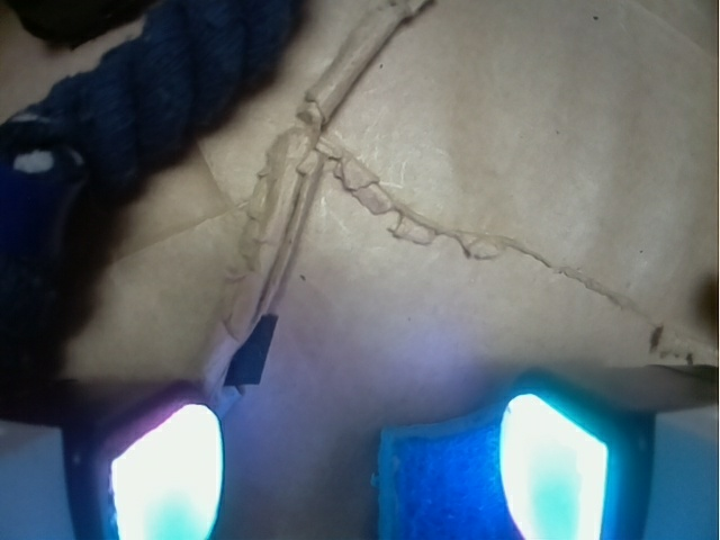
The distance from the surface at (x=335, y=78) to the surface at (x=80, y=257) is 5.7cm.
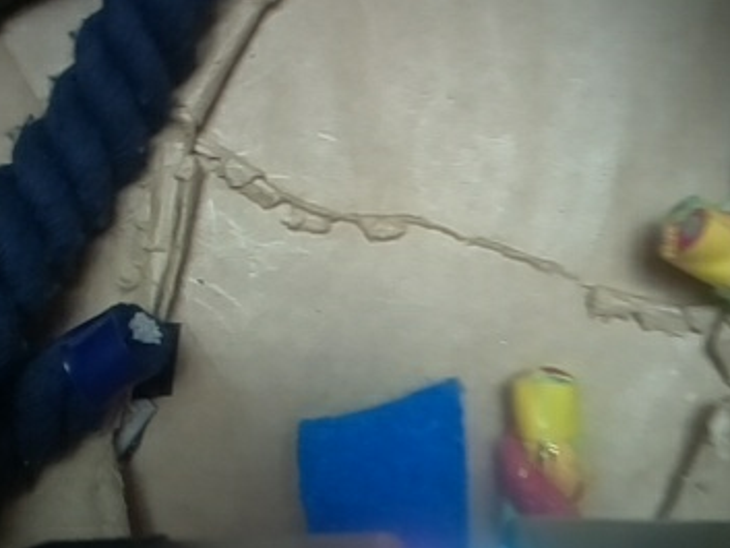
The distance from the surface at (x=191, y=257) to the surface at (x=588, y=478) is 8.7cm.
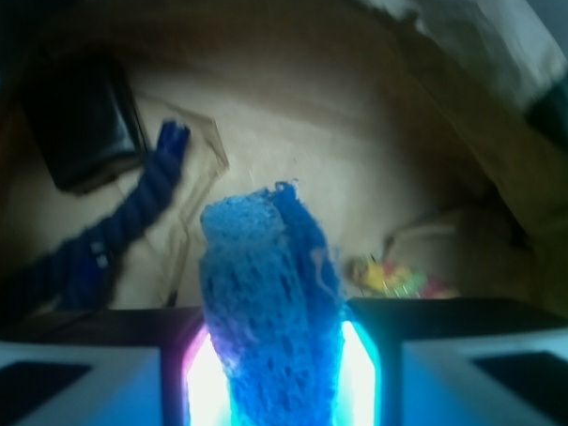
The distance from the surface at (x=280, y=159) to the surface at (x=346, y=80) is 5.0cm.
